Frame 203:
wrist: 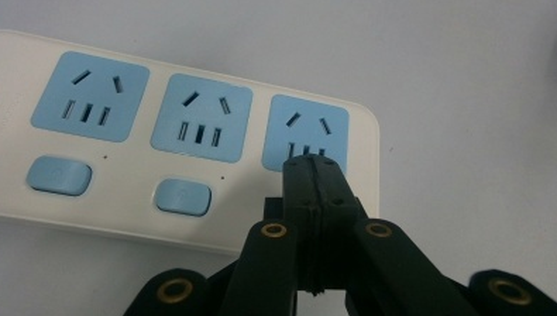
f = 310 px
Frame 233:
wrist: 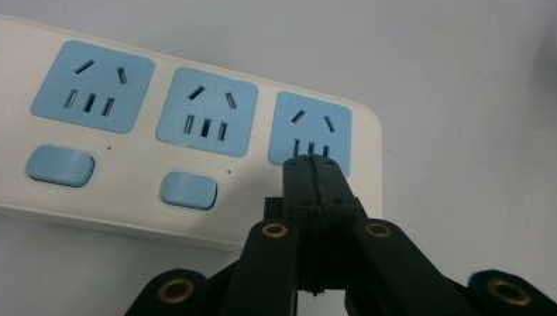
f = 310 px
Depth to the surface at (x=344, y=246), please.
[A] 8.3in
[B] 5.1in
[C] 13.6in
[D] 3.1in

[D]

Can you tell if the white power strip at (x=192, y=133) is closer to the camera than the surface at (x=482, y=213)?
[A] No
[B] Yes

[B]

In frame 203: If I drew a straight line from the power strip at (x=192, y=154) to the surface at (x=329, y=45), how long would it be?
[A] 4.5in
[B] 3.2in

[A]

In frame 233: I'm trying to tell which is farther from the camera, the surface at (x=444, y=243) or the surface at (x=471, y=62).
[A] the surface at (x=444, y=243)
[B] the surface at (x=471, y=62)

[B]

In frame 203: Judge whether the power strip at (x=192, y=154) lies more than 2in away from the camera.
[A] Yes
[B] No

[A]

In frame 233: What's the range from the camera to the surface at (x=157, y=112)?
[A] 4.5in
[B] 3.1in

[A]

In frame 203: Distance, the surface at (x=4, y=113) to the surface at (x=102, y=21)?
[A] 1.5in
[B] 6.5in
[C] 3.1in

[C]

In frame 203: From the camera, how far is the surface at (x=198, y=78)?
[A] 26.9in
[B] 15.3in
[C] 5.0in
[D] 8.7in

[C]

